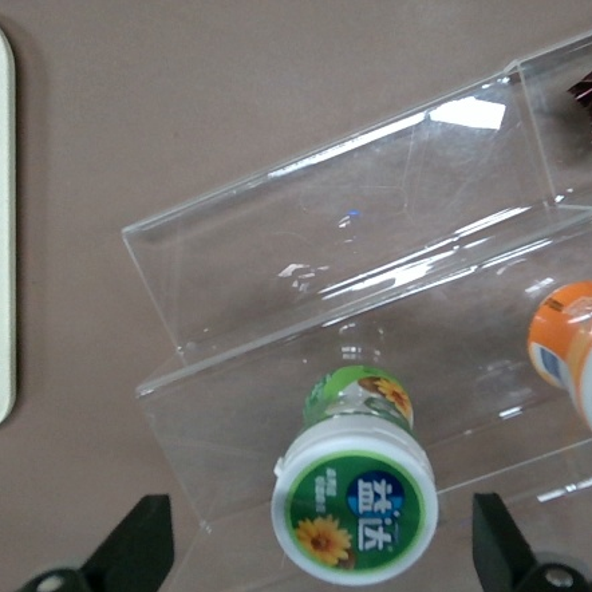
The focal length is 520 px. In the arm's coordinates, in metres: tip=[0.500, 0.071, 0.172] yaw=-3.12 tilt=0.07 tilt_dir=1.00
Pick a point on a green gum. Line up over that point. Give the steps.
Green gum: pixel (356, 493)
Going straight down, the gripper lands at: (330, 482)
Error right in the image ≈ 0.008 m
Error up in the image ≈ -0.003 m
Image right, in the arm's axes = (cos(yaw), sin(yaw)) = (cos(-3.12), sin(-3.12)) = (-1.000, -0.022)
Image up, in the arm's axes = (-sin(yaw), cos(yaw)) = (0.022, -1.000)
Move = error right * image right + error up * image up = 0.008 * (-1.000, -0.022) + (-0.003) * (0.022, -1.000) = (-0.008, 0.003) m
New position = tip + move = (0.500, 0.071) + (-0.008, 0.003) = (0.492, 0.074) m
Distance to move = sqrt((-0.008)^2 + 0.003^2) = 0.009 m
Lined up before the move (within 0.02 m)? 0.009 < 0.02, so yes
